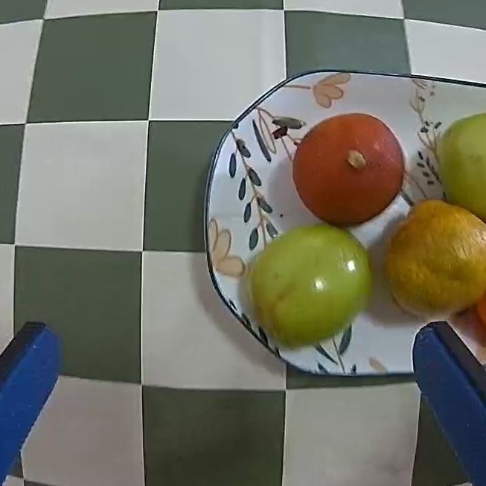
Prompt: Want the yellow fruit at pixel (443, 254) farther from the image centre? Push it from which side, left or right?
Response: Left.

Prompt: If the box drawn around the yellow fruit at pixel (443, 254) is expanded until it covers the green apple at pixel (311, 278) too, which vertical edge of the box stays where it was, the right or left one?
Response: Right.

